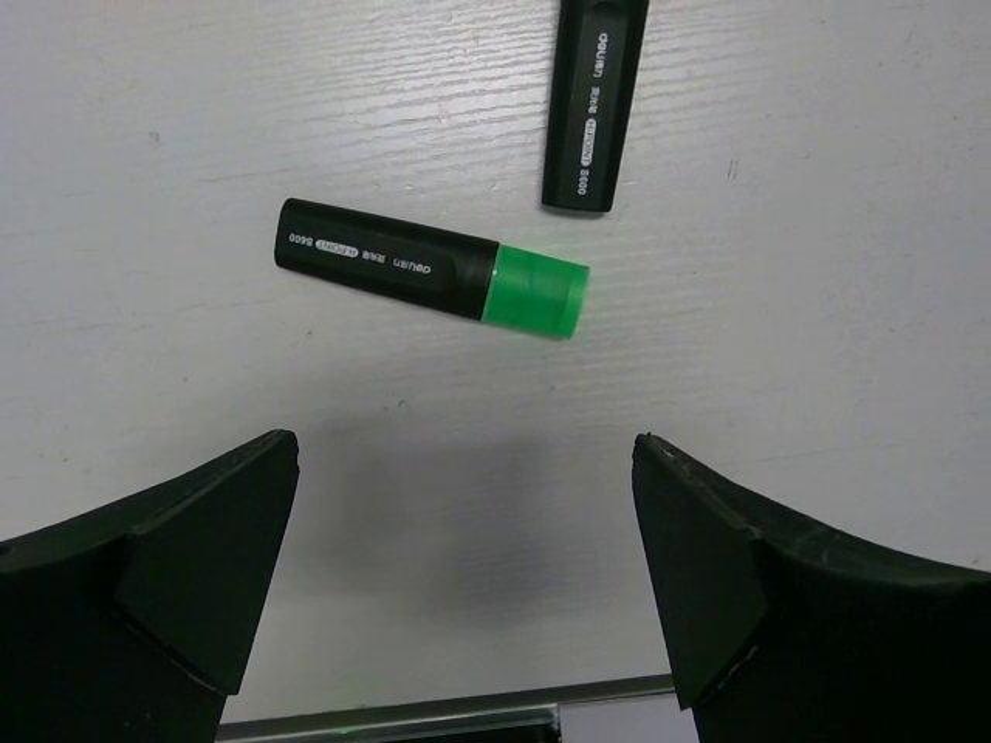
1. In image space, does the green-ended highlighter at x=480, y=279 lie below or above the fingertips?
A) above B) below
A)
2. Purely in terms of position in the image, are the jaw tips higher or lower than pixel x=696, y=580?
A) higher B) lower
A)
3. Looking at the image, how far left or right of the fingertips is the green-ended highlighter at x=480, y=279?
right by 0.4 cm
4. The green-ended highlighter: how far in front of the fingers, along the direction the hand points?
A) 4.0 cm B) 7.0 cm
B)
